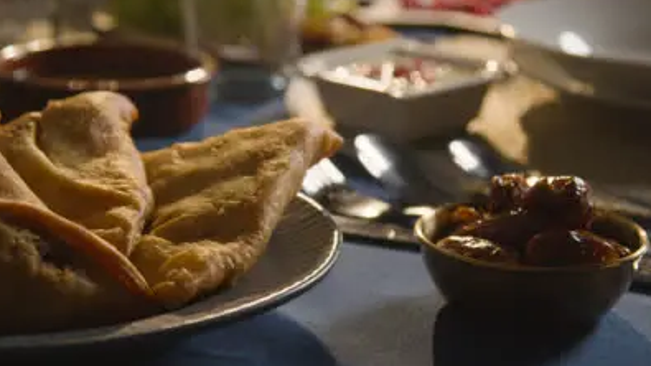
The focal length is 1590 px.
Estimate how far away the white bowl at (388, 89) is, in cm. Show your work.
Endpoints: (298, 62), (480, 108)
Actual span ≈ 12.4 cm
Apparent span = √((480 - 298)² + (108 - 62)²) = 188 px
Distance from the camera = focal length × actual span / apparent span = 1590 × 12.4 / 188 = 104.9 cm
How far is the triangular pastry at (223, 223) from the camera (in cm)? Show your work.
Endpoints: (142, 153), (335, 151)
Actual span ≈ 8.8 cm
Apparent span = √((335 - 142)² + (153 - 151)²) = 193 px
Distance from the camera = focal length × actual span / apparent span = 1590 × 8.8 / 193 = 72.5 cm
